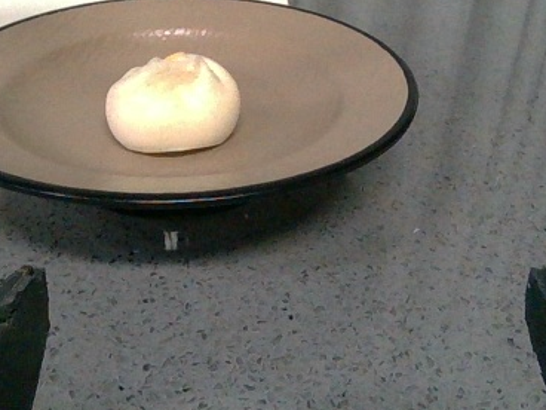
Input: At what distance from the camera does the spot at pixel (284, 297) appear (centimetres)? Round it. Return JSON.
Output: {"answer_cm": 22}
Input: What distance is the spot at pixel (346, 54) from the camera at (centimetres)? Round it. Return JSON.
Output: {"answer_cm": 31}
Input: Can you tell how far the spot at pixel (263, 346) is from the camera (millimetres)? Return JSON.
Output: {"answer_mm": 202}
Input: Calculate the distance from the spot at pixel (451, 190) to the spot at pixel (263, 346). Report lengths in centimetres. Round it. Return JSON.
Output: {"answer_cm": 13}
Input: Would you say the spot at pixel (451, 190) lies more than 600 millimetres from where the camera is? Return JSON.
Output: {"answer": false}
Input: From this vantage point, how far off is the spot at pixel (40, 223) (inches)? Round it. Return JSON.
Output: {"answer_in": 10}
